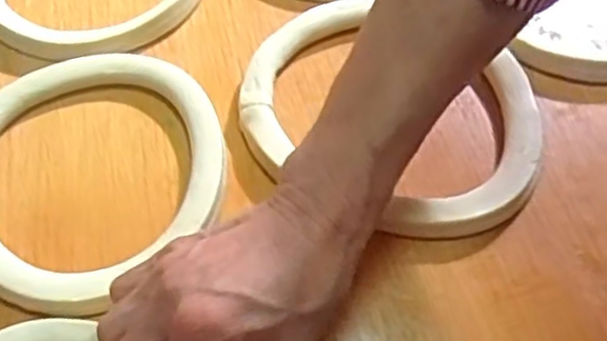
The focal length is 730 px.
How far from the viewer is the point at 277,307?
0.32m

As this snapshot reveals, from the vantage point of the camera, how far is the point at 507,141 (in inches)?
18.06

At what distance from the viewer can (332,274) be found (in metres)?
0.33

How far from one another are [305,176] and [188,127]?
0.13 metres

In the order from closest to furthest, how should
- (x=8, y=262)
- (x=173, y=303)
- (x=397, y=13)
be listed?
(x=173, y=303) → (x=397, y=13) → (x=8, y=262)

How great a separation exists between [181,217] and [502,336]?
17.9 centimetres

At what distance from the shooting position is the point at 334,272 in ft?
1.07

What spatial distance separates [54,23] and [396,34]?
0.28m

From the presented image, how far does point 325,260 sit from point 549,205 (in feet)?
0.58

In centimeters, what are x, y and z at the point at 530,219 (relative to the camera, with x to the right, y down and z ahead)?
(12.6, 2.6, 44.1)

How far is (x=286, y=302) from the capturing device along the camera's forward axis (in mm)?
317

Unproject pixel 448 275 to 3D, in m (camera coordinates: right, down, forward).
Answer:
(0.077, 0.056, 0.423)

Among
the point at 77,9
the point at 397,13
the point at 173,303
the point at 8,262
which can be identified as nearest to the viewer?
the point at 173,303

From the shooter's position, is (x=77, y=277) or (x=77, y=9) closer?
(x=77, y=277)

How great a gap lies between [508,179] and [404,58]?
13.7 cm

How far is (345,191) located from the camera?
0.33m

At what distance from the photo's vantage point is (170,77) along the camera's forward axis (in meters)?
0.47

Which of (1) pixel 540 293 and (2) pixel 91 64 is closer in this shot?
(1) pixel 540 293

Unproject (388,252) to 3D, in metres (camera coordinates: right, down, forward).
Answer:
(0.046, 0.045, 0.426)

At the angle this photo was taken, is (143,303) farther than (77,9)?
No

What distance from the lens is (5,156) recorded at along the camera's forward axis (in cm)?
44.8

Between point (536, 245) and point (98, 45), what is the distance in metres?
0.30

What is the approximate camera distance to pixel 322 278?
32.5 centimetres
